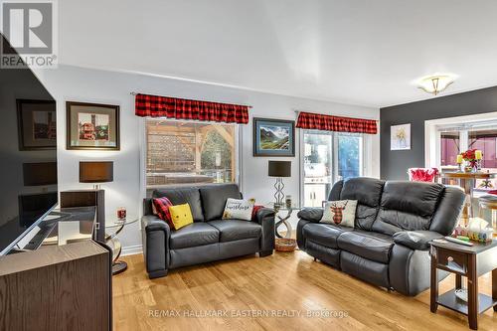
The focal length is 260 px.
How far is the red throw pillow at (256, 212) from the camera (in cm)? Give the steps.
Edge pixels: (261, 205), (251, 219)
Physical span ~ 24.6 cm
Span in pixels = sqrt((261 - 251)**2 + (219 - 205)**2) = 17 px
Depth = focal length * physical span / span in pixels = 260 * 24.6 / 17 = 376.2 cm
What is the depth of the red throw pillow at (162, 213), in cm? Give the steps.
Edge pixels: (167, 198), (169, 226)
Physical span ~ 34.9 cm
Span in pixels = sqrt((169 - 167)**2 + (226 - 198)**2) = 28 px
Depth = focal length * physical span / span in pixels = 260 * 34.9 / 28 = 324.1 cm
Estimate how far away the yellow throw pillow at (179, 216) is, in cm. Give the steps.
Edge pixels: (173, 205), (180, 229)
Physical span ~ 30.5 cm
Span in pixels = sqrt((180 - 173)**2 + (229 - 205)**2) = 25 px
Depth = focal length * physical span / span in pixels = 260 * 30.5 / 25 = 317.2 cm
